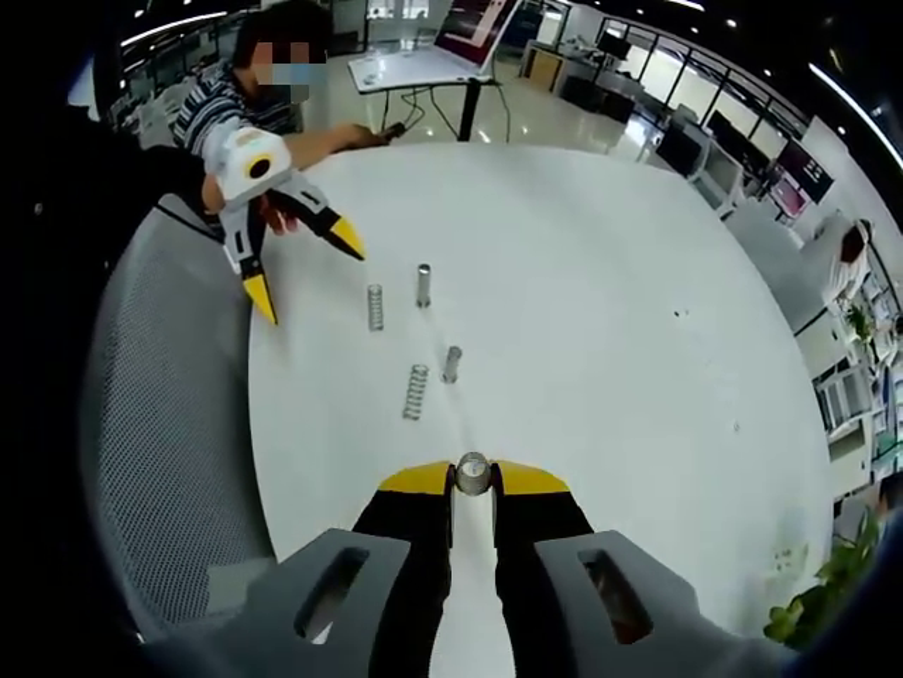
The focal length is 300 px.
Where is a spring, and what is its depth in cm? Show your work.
Position in the image: (415, 394)
Edges: (410, 419), (421, 365)
Size in the image = √((421 − 410)² + (419 − 365)²) = 55 px
Physical size ≈ 5.5 cm
Distance from the camera = focal length × physical size ÷ size in the image = 300 × 5.5 ÷ 55 = 30.0 cm
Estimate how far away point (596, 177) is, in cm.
56.9
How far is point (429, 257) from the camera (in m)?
0.369
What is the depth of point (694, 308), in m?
0.413
